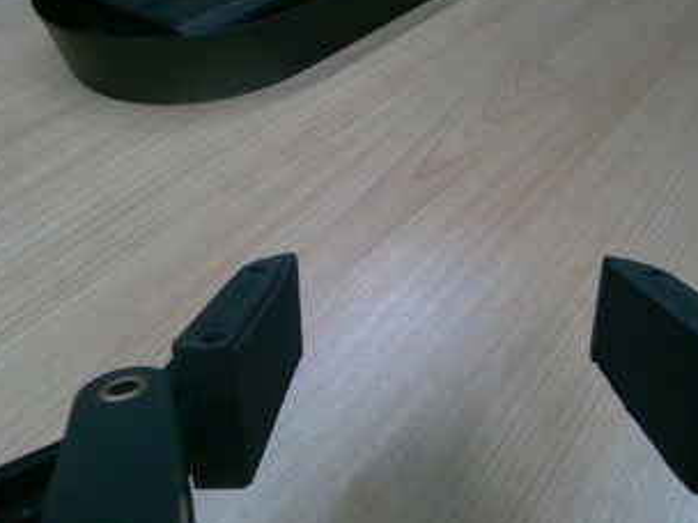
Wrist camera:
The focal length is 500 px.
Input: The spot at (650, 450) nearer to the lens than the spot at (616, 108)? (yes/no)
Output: Yes
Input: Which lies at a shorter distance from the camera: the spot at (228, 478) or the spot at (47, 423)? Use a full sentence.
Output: Of the spot at (228, 478) and the spot at (47, 423), the camera is closer to the spot at (228, 478).
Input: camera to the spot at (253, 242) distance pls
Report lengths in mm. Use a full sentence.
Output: Seen from the camera, the spot at (253, 242) lies at a depth of 178 millimeters.
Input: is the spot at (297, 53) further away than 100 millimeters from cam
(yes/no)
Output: Yes
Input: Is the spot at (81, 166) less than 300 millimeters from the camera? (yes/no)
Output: Yes
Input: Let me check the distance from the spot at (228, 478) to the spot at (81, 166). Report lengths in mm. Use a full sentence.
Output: The vector from the spot at (228, 478) to the spot at (81, 166) has a length of 181 millimeters.
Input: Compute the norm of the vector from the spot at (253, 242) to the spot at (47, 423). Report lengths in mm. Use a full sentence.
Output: The estimated distance from the spot at (47, 423) to the spot at (253, 242) is 79 millimeters.
